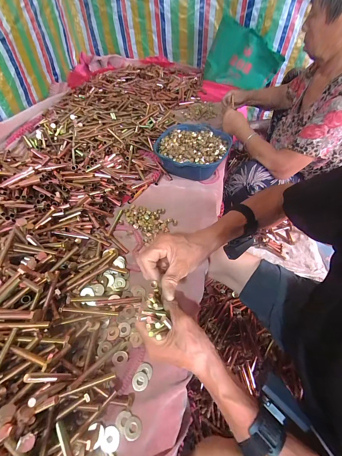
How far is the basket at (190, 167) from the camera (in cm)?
69.0
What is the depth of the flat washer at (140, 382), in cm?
33.5
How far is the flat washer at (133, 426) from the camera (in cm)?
30.0
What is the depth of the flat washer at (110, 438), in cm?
29.2
